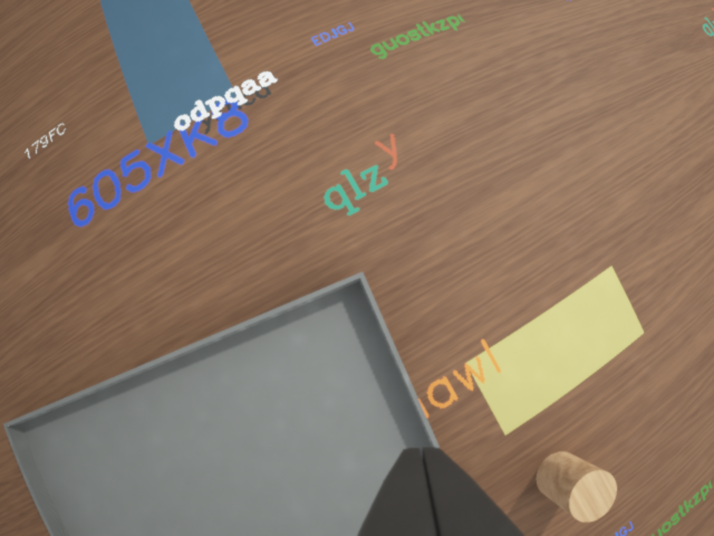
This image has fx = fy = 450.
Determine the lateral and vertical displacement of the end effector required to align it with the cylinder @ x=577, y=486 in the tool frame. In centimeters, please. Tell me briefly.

Jog 8.7 cm right and 6.4 cm down.

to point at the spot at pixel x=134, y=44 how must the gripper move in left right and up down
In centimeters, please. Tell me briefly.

Jog 18.2 cm left and 19.2 cm up.

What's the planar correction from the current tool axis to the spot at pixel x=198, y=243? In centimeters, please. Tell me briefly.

You'd go 11.4 cm left and 5.2 cm up.

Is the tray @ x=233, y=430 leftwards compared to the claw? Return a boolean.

True

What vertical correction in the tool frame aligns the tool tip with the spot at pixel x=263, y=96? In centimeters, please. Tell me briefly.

Should be 14.1 cm up.

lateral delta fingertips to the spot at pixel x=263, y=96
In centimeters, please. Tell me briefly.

Just about 8.2 cm left.

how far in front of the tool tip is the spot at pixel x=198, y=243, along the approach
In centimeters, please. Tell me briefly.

Looks like 12.6 cm.

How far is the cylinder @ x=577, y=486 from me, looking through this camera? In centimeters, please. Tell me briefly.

The cylinder @ x=577, y=486 sits about 19.1 cm away.

